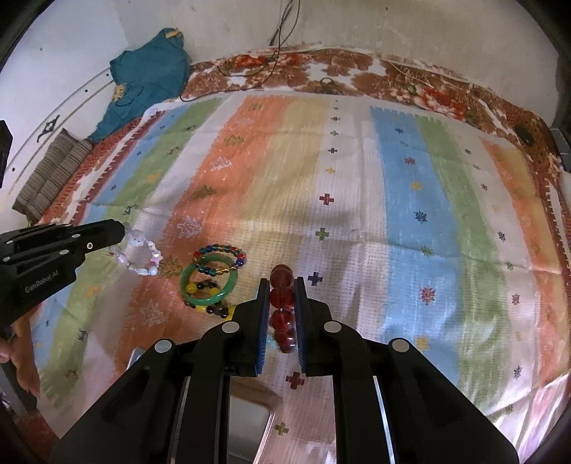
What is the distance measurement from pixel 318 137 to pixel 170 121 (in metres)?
0.43

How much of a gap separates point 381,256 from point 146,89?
894 millimetres

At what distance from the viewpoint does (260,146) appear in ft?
1.24

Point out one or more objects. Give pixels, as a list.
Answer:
- yellow-and-black bead bracelet (210, 308)
- green bangle (208, 285)
- striped cushion (49, 174)
- pale pink-and-white bead bracelet (139, 255)
- multicolour bead bracelet (220, 259)

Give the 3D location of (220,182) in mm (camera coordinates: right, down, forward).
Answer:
(-104, -82, 339)

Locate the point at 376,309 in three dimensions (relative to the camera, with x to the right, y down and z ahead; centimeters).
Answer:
(10.0, 8.3, 21.5)

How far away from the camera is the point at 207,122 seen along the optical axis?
0.45 metres

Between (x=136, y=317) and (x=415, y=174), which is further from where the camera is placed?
(x=415, y=174)

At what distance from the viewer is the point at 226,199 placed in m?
0.32

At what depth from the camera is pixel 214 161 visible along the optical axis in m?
0.37

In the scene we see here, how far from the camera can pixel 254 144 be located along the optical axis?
38.4 centimetres

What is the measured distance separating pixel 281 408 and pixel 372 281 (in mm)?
171

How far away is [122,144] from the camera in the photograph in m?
0.50

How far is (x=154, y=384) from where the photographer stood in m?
0.05

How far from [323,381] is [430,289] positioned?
0.535 feet

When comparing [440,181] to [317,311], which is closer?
[317,311]

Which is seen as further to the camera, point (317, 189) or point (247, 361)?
point (317, 189)

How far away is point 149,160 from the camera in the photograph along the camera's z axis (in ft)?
1.33
